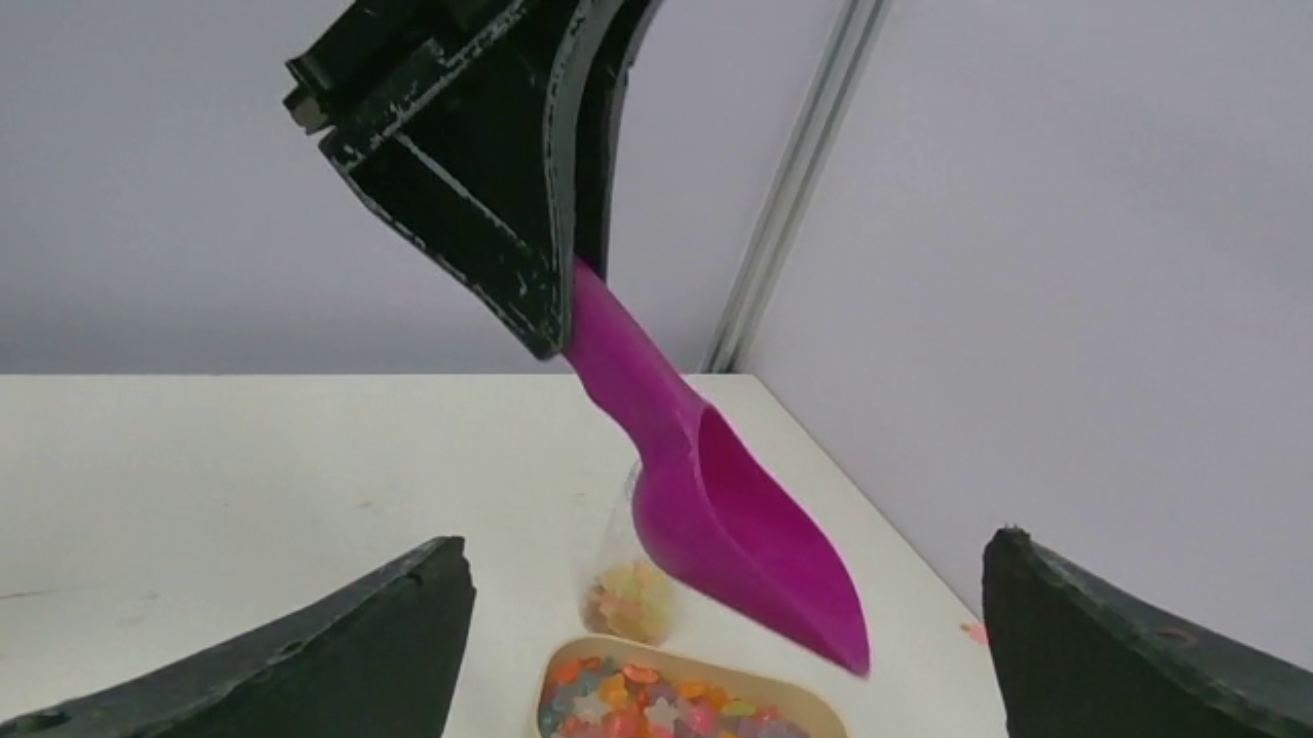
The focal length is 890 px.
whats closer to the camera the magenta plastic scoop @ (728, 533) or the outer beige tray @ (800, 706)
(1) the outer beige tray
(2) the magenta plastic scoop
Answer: (2)
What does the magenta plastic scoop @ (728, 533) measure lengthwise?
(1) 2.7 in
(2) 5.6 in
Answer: (2)
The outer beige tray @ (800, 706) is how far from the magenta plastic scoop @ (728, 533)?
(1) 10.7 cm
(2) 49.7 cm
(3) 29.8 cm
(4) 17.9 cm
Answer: (3)
